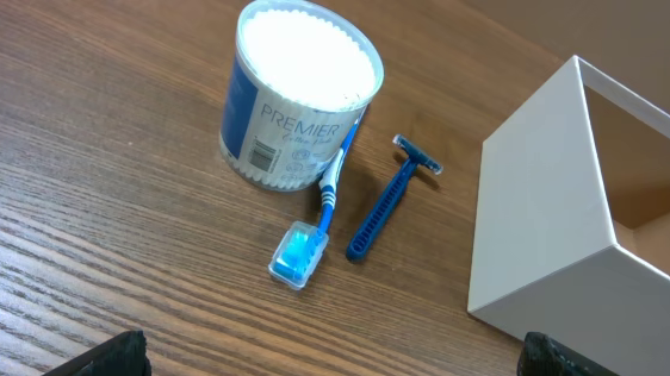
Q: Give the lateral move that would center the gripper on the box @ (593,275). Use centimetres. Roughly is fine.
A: right 13 centimetres
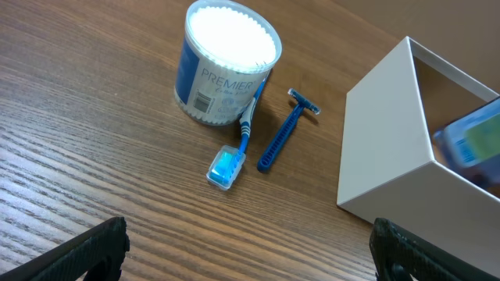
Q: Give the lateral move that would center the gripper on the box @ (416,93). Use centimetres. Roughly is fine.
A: right 14 centimetres
